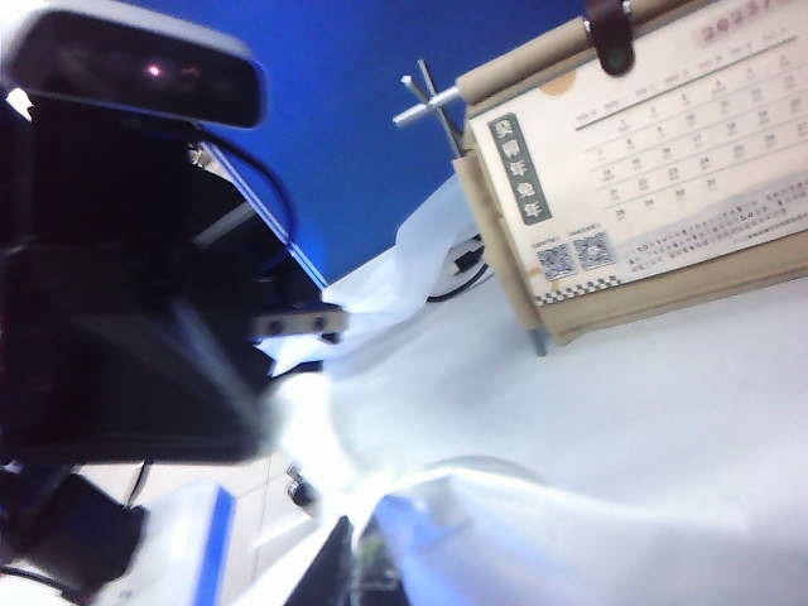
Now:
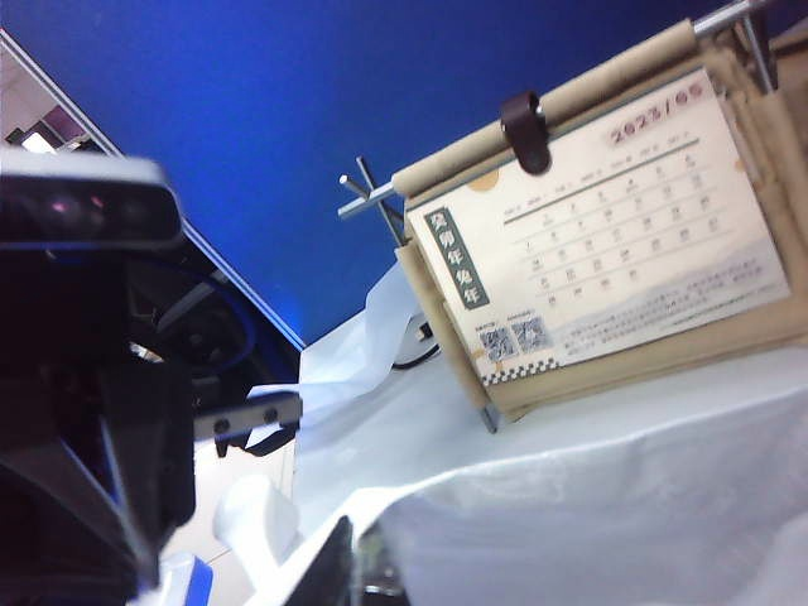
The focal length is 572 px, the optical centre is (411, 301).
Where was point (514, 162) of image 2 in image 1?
[594, 62]
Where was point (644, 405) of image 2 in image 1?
[708, 324]
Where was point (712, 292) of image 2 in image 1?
[793, 202]
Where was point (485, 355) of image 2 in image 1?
[541, 273]
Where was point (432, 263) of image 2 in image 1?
[492, 175]
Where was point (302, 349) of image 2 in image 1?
[323, 287]
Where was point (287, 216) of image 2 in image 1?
[318, 144]
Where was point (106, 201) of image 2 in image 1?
moved
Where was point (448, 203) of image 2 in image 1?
[517, 109]
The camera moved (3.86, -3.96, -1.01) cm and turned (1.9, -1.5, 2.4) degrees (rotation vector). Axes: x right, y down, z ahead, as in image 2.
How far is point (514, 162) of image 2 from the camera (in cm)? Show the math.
Same point in image 1: (594, 62)
Lens distortion: small
With the camera's turn undone = (594, 62) rotated by (-1.9, 1.5, -2.4) degrees = (598, 74)
Parallax in y = 74 − 162 = -88 px
Pixels from centre = 74 − 301 = -227 px
Depth = (focal length × move down − pixels from centre × move ahead) ÷ parallax = (572 × (-3.96) − (-227) × (-1.01)) ÷ (-88) = (-2265.12 − 229.27) ÷ (-88) = -2494.39 ÷ (-88) = 28.3 cm
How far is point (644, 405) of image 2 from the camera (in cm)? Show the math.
Same point in image 1: (708, 324)
Lens distortion: small
With the camera's turn undone = (708, 324) rotated by (-1.9, 1.5, -2.4) degrees = (729, 331)
Parallax in x = 729 − 644 = 85 px
Pixels from centre = 729 − 411 = 318 px
Depth = (focal length × move right − pixels from centre × move ahead) ÷ parallax = (572 × 3.86 − 318 × (-1.01)) ÷ 85 = (2207.92 − (-321.18)) ÷ 85 = 2529.1 ÷ 85 = 29.8 cm
